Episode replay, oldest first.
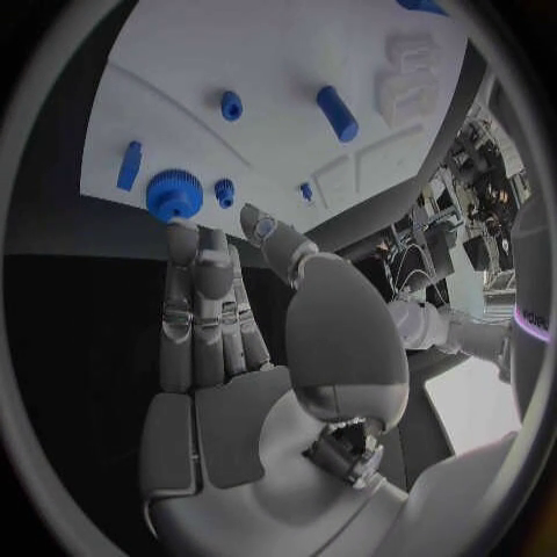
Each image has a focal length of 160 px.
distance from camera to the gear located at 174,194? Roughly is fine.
Approx. 120 millimeters.
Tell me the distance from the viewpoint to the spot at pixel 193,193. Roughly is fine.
Approx. 134 millimeters.
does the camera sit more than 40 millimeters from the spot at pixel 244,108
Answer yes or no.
Yes.
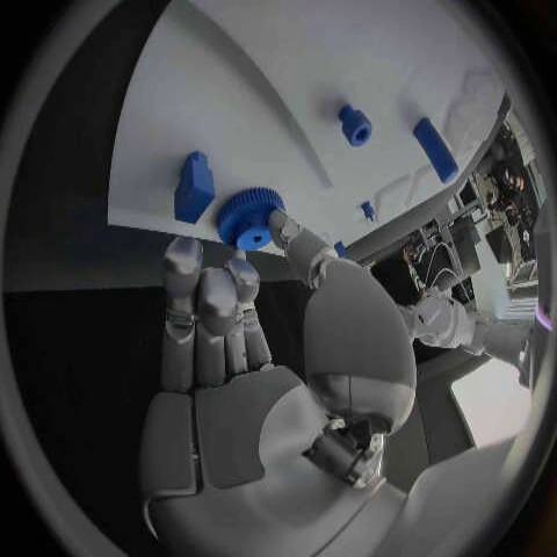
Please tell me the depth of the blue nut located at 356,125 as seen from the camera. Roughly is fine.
Approx. 50 millimeters.
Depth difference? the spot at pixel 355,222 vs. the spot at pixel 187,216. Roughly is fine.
Approx. 158 millimeters.
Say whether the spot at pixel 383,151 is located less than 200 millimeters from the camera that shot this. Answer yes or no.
Yes.
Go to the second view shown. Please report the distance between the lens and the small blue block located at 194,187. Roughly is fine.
Approx. 57 millimeters.
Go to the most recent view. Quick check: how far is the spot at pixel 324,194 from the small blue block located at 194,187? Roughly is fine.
Approx. 120 millimeters.
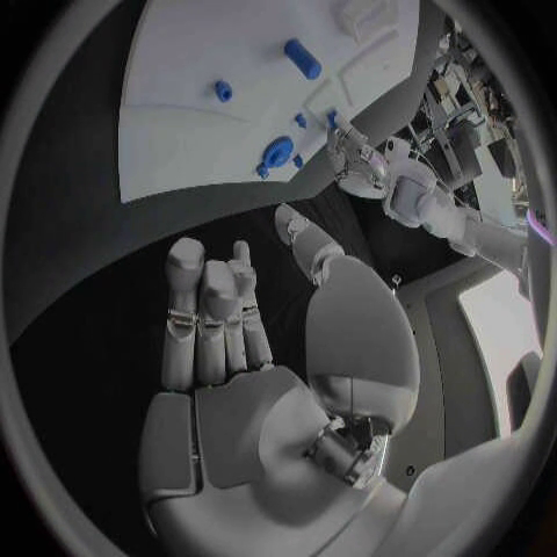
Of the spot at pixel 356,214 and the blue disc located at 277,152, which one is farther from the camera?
The spot at pixel 356,214.
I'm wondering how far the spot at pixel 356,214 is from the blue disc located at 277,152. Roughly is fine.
Approx. 2716 millimeters.
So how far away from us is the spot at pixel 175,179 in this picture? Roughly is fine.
Approx. 166 millimeters.
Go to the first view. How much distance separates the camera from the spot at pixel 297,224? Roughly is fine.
Approx. 316 millimeters.
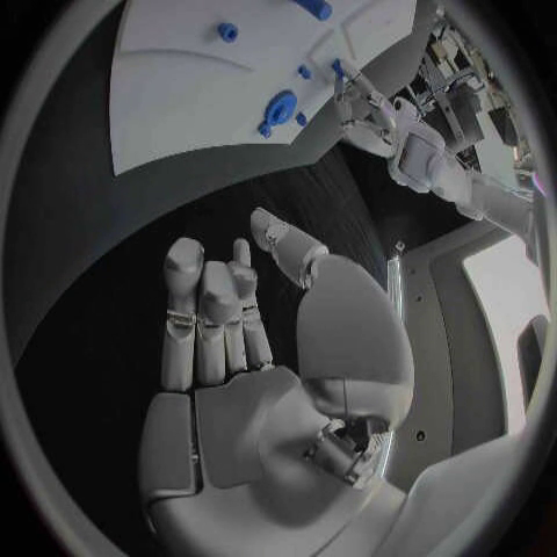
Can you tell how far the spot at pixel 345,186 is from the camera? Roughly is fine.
Approx. 1822 millimeters.
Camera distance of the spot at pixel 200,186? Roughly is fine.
Approx. 270 millimeters.
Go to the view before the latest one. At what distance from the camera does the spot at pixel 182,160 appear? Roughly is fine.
Approx. 150 millimeters.
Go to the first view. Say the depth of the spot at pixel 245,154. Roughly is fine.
Approx. 123 millimeters.
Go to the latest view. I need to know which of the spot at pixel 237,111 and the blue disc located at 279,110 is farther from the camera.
The blue disc located at 279,110.
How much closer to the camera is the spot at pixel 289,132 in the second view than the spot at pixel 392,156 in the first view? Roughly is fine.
97 millimeters.
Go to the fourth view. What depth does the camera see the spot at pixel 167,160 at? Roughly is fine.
Approx. 158 millimeters.
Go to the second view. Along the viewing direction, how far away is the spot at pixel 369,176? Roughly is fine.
Approx. 122 millimeters.
